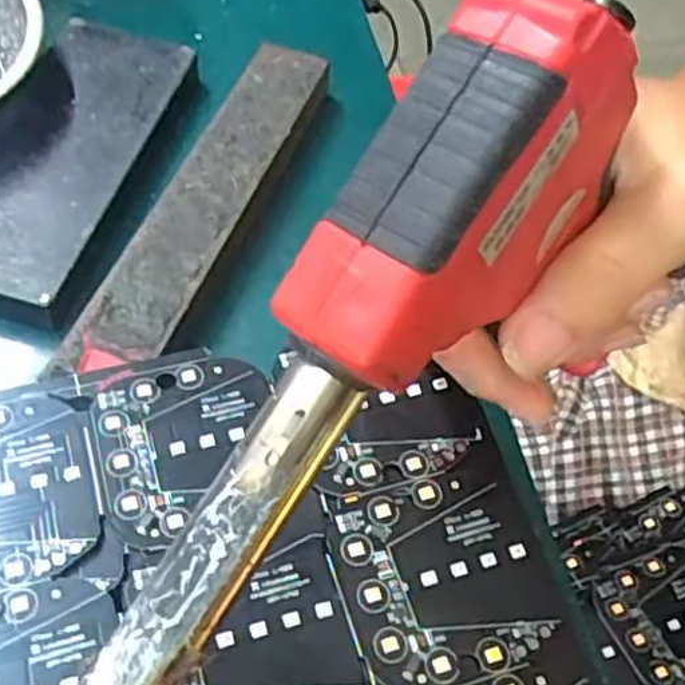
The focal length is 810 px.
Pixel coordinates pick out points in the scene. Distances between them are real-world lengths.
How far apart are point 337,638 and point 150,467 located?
6.8 centimetres

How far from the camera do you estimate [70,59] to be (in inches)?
13.48

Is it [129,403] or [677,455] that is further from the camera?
[677,455]

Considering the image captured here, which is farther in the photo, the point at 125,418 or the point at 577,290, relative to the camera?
the point at 125,418

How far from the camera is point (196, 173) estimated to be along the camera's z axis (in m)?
0.31

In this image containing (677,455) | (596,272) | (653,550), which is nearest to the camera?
(596,272)

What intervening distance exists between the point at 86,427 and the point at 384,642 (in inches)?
3.92

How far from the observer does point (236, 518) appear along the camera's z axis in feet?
0.52

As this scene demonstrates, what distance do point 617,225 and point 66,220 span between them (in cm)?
19.8

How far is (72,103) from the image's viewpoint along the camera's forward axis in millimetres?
329

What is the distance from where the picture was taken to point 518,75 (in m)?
0.15

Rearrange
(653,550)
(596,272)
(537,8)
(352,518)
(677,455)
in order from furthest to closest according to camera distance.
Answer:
(677,455)
(653,550)
(352,518)
(596,272)
(537,8)

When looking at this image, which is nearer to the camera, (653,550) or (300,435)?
(300,435)

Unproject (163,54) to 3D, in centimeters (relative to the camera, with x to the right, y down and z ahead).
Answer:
(-7.8, -12.5, 35.0)

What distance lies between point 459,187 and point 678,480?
26.9 cm

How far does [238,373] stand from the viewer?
0.784ft

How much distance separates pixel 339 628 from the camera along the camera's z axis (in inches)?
7.88

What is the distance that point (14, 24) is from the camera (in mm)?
336

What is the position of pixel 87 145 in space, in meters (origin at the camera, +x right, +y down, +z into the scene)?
(-0.101, -0.078, 0.318)

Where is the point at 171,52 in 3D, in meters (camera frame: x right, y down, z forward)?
(-0.075, -0.126, 0.351)

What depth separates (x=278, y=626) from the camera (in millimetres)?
199

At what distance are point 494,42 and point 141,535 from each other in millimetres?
145

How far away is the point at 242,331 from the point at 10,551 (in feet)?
0.40
